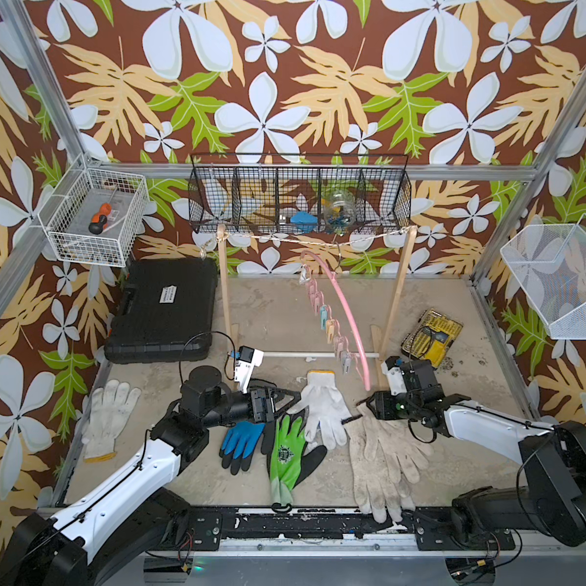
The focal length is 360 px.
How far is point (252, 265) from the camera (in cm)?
124.4
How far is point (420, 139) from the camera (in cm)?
90.3
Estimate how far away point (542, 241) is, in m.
0.96
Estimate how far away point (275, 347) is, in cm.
105.2
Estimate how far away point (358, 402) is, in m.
0.93
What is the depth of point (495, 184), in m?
1.01
